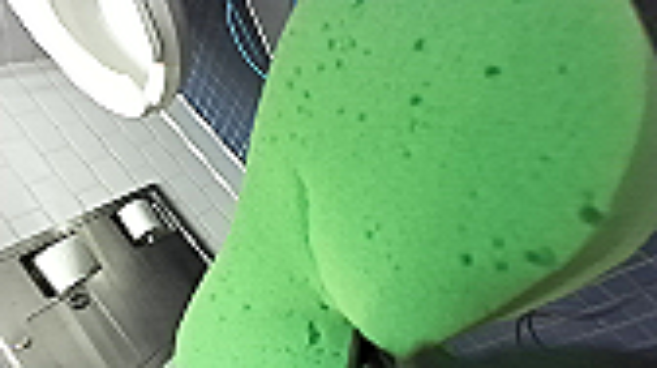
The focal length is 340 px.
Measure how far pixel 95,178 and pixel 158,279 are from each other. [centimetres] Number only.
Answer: 36.7
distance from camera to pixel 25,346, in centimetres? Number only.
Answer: 75.2
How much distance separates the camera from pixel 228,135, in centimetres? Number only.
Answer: 115.5
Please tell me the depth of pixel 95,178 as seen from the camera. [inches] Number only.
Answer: 39.8
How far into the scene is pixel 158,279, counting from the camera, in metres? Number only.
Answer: 0.934
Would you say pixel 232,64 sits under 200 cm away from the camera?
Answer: yes
